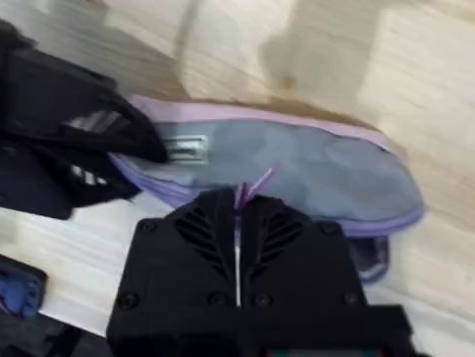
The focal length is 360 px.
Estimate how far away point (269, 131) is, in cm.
25.2
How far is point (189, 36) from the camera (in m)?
0.271
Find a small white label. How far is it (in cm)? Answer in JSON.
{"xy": [187, 148], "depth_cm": 25.1}
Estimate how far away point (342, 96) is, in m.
0.277
